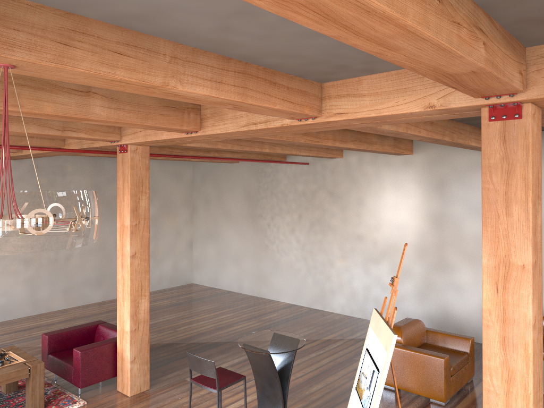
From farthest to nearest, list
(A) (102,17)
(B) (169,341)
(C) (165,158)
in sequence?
(C) (165,158) > (B) (169,341) > (A) (102,17)

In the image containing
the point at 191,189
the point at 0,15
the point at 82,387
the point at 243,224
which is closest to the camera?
the point at 0,15

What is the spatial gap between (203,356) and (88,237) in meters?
5.54

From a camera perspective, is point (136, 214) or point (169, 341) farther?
point (169, 341)

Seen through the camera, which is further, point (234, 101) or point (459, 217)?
point (459, 217)

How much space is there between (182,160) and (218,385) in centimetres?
636

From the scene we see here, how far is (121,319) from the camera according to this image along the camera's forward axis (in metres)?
5.85

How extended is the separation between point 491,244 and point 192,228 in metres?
10.1

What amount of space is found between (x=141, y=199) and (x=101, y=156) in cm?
329

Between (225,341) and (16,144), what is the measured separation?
14.3ft

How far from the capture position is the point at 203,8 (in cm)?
216

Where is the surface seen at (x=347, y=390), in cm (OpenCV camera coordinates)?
(95, 262, 592)

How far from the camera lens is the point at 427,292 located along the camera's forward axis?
8.26 meters

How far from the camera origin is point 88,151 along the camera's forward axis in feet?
20.5

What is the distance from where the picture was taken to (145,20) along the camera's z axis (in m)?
2.32

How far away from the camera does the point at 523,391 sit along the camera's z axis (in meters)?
2.89

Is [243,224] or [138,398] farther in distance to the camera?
[243,224]

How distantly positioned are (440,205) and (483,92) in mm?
5674

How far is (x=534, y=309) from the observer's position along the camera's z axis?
2.90 m

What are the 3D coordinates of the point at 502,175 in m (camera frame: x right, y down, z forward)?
(1.46, -0.05, 2.97)

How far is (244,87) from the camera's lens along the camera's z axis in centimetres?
308

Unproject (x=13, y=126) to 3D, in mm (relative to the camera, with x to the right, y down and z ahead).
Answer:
(-2615, -561, 4752)

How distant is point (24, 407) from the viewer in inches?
214
